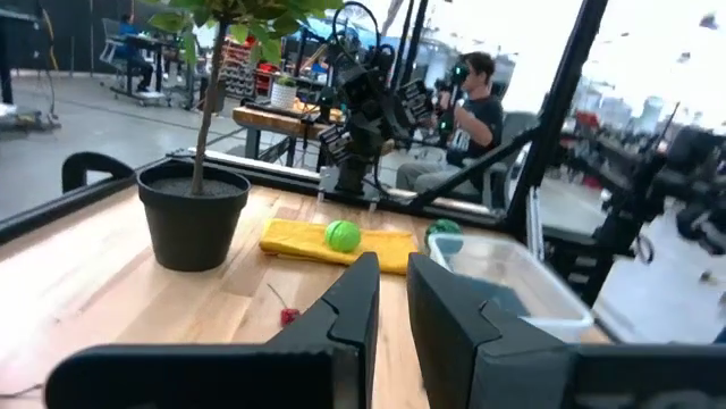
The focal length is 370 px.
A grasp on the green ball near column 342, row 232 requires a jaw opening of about 0.051 m.
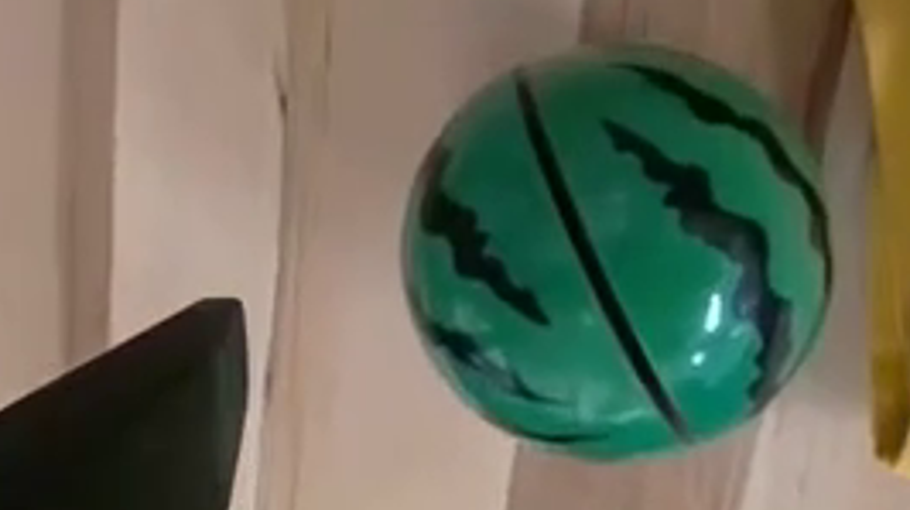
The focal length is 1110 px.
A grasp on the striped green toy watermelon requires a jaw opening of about 0.056 m.
